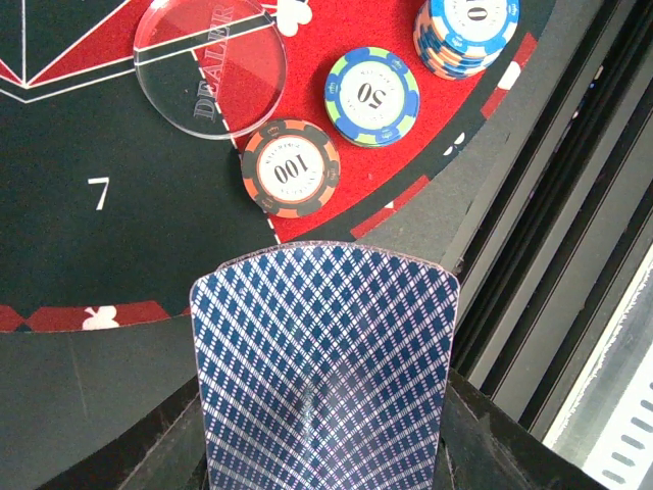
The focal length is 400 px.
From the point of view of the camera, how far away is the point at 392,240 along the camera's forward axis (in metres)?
0.19

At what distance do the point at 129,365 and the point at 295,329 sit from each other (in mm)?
132

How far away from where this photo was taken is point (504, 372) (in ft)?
0.68

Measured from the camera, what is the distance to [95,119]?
16.2 centimetres

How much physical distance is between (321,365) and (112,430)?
0.15m

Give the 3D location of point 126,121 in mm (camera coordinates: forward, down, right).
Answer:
(164, -52, -84)

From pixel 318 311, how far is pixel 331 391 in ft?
0.06

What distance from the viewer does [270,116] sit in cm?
17.3

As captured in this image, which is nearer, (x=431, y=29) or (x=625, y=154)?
(x=431, y=29)

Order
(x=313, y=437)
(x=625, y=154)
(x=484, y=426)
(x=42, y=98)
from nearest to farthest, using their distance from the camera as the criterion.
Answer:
1. (x=484, y=426)
2. (x=313, y=437)
3. (x=42, y=98)
4. (x=625, y=154)

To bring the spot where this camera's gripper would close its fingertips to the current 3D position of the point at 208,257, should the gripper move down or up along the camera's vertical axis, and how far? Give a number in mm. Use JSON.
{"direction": "up", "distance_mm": 29}

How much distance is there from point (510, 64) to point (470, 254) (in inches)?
3.68

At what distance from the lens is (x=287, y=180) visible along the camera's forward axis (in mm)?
164

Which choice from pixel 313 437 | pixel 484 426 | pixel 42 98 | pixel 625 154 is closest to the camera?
pixel 484 426

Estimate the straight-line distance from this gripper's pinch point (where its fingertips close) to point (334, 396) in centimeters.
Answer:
1.4

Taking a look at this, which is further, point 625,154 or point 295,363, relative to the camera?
point 625,154

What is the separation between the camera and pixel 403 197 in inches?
7.39

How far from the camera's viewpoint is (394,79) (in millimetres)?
168

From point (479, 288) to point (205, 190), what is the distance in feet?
0.46

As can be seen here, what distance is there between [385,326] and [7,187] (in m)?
0.17

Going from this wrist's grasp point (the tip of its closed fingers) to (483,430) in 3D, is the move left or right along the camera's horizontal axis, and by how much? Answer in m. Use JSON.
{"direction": "right", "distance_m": 0.023}

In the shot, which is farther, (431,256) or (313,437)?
(431,256)

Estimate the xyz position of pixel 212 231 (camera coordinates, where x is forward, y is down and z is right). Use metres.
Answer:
(0.174, -0.007, -0.050)

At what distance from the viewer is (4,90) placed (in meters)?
0.16

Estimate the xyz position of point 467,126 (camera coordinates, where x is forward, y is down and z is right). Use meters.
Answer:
(0.189, -0.058, 0.067)

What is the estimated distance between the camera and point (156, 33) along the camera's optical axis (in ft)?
0.53

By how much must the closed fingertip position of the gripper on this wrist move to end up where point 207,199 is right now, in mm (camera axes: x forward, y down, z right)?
(77, -54, -52)
